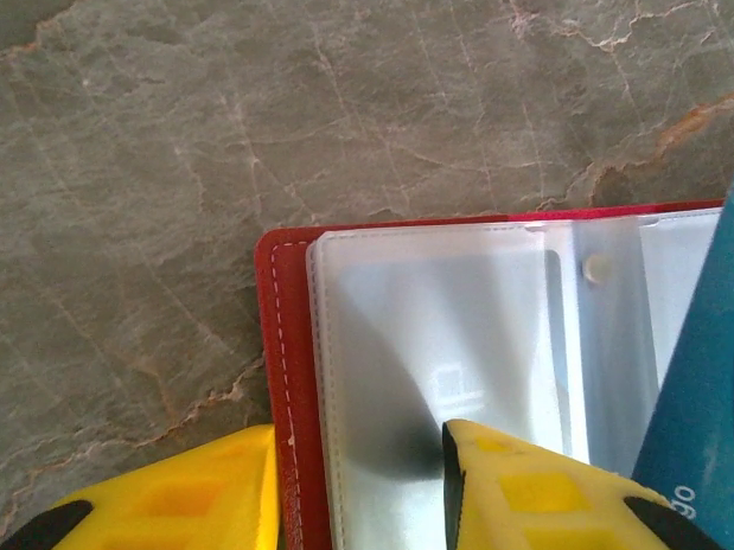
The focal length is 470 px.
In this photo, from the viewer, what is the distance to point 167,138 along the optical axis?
92 mm

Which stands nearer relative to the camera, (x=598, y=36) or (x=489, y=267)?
(x=489, y=267)

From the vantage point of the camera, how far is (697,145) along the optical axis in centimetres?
12.8

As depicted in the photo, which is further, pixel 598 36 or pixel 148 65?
pixel 598 36

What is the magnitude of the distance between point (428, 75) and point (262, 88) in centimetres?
3.8

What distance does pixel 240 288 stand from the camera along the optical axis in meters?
0.095

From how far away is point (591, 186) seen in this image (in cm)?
11.8

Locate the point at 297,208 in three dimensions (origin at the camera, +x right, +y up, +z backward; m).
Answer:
(-0.015, 0.014, -0.098)

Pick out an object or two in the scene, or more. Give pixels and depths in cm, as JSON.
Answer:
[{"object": "blue credit card", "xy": [703, 403], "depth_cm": 8.7}]

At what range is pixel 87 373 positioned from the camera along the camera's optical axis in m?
0.087

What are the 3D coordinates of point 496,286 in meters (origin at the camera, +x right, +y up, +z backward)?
(0.027, -0.002, -0.099)

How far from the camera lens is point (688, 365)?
89 mm

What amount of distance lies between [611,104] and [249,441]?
0.388 feet

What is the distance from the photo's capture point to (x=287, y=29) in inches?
3.88

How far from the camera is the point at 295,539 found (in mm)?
88

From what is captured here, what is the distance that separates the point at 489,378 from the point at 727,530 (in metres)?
0.051

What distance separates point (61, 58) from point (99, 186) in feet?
0.082
